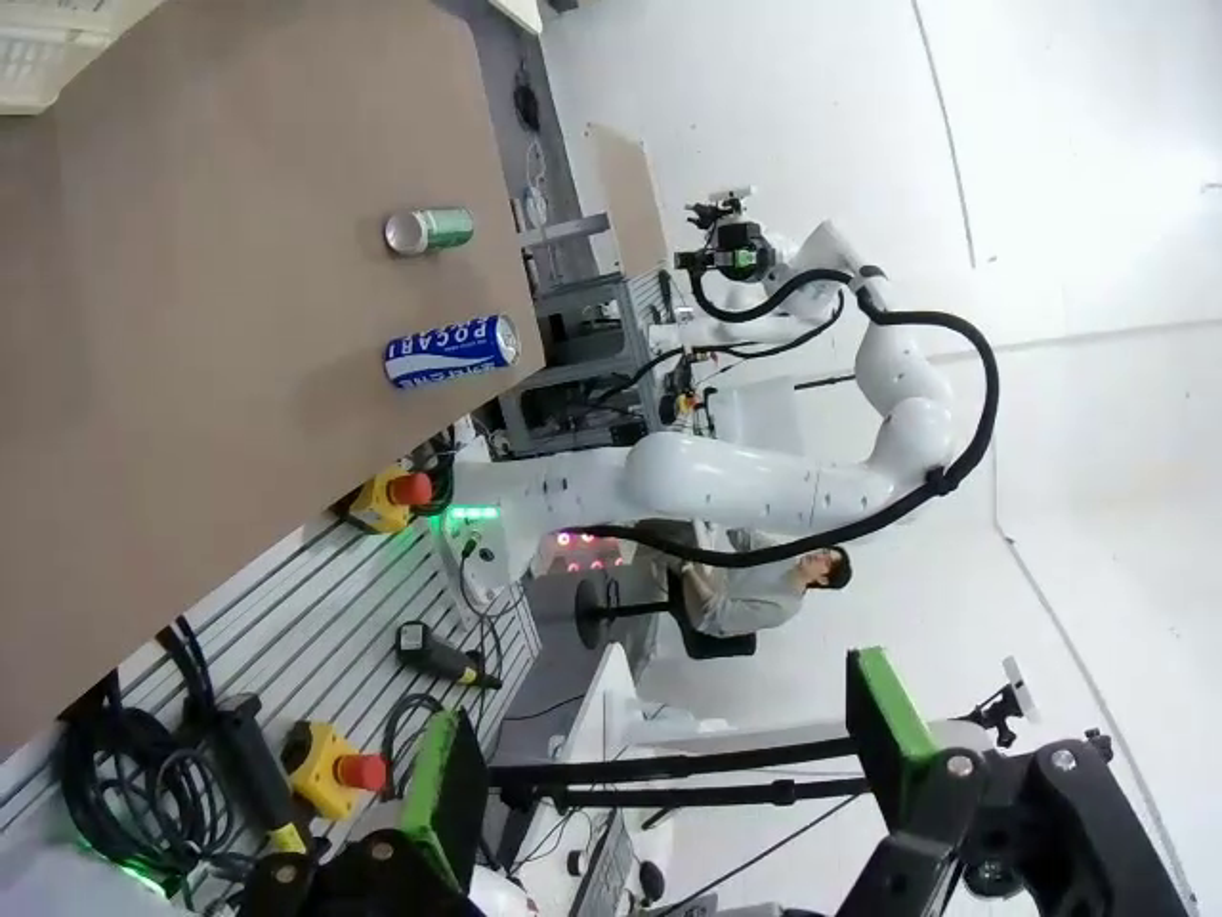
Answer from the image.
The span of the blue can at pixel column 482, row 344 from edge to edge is 4.9 cm.
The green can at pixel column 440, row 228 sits 71.8 cm from the camera.
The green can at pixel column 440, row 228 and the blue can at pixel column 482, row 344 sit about 17.8 cm from each other.
